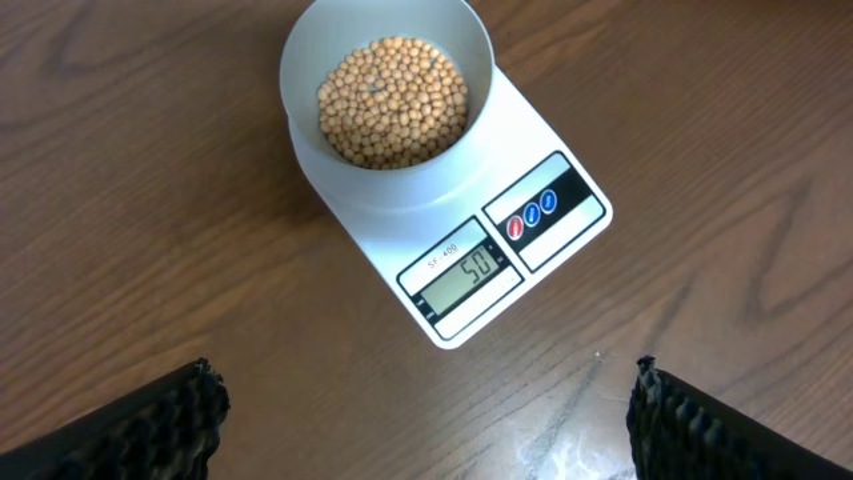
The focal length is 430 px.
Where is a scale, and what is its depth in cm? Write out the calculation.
Pixel: (467, 224)
Endpoints: (334, 213), (509, 82)
Apparent size = √((509 − 334)² + (213 − 82)²) = 219 px
Actual size ≈ 15.0 cm
Distance = focal length × actual size / apparent size = 430 × 15.0 / 219 = 29.5 cm
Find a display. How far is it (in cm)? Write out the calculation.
Pixel: (475, 267)
Endpoints: (428, 303), (491, 255)
Apparent size = √((491 − 428)² + (303 − 255)²) = 79 px
Actual size ≈ 5.2 cm
Distance = focal length × actual size / apparent size = 430 × 5.2 / 79 = 28.3 cm
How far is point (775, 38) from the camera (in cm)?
32.1
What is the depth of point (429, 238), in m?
0.28
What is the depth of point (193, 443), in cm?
8.9
